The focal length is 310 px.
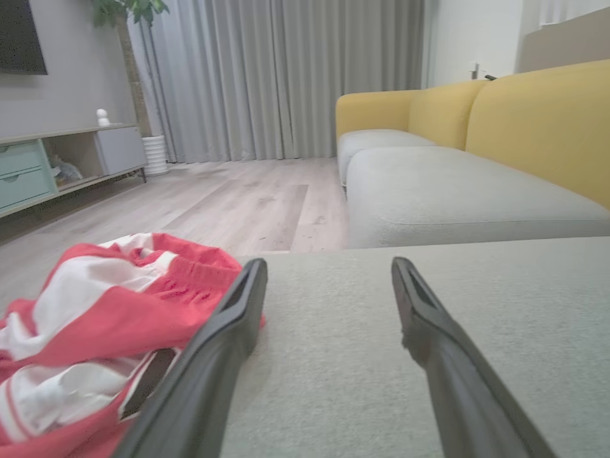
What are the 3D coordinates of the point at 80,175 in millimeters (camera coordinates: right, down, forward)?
(-1603, -383, 2316)

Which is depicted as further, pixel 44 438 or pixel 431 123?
pixel 431 123

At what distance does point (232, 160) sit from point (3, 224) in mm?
2230

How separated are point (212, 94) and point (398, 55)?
2065 mm

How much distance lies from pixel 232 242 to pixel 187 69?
2881 millimetres

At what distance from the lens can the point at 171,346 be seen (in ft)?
0.684

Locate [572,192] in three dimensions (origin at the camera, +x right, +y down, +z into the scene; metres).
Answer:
(0.704, -0.098, 0.760)

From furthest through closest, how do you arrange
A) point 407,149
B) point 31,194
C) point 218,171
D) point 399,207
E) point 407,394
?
point 218,171 > point 31,194 > point 407,149 > point 399,207 > point 407,394

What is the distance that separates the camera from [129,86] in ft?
10.421

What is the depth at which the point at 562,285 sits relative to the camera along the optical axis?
300 millimetres

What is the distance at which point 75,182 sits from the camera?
2.224m

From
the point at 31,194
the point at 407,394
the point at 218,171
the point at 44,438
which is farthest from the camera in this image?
the point at 218,171

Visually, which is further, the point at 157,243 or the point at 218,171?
the point at 218,171

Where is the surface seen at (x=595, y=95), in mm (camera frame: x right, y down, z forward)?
(756, -351, 746)

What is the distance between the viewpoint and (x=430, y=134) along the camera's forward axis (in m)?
2.033

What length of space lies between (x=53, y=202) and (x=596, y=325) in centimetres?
294.3

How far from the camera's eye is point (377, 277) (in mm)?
357

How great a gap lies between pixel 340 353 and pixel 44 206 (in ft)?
9.030

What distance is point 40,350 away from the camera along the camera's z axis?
0.182 meters

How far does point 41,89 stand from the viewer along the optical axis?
2245 millimetres

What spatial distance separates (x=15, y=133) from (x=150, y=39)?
1.978 meters

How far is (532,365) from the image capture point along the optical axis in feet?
0.695
